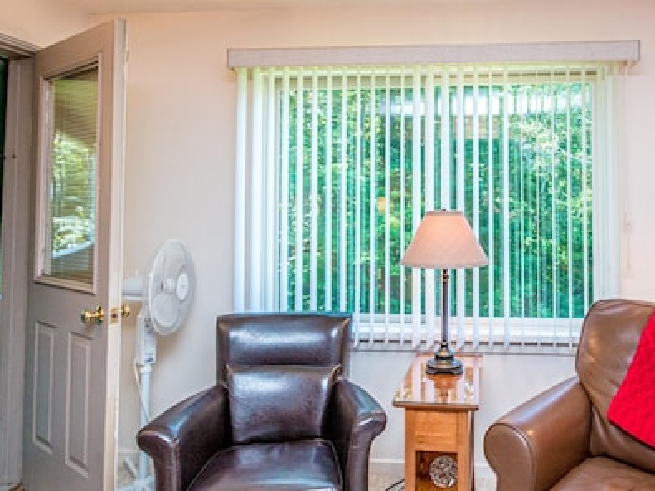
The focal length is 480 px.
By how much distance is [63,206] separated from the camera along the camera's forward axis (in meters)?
2.37

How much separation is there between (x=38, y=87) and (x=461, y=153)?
196 cm

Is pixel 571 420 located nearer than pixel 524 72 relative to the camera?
Yes

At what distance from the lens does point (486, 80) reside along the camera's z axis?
232cm

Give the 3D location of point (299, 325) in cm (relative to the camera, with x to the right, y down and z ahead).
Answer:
(-11, 36, 214)

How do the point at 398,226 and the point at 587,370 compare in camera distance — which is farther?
the point at 398,226

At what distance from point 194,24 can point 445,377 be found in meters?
2.20

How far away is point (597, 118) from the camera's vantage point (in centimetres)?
217

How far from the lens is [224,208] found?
2.63 m

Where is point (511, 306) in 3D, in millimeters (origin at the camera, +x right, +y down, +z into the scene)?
(909, 299, 2236)

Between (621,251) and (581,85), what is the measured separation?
0.82 meters

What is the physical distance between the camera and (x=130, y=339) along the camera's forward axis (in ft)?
9.09

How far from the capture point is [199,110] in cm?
270

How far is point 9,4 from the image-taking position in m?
2.44

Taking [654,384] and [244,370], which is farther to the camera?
[244,370]

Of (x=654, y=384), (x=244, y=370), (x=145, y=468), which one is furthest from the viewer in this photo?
(x=145, y=468)

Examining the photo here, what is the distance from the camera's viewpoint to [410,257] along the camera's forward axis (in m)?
1.88

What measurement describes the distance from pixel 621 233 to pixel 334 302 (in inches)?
57.2

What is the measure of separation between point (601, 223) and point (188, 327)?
216 centimetres

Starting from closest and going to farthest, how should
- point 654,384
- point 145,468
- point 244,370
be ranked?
1. point 654,384
2. point 244,370
3. point 145,468

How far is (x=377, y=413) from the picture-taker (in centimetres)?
159

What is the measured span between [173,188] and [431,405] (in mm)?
1810

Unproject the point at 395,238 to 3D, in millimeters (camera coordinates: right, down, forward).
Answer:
(351, -33, 2380)
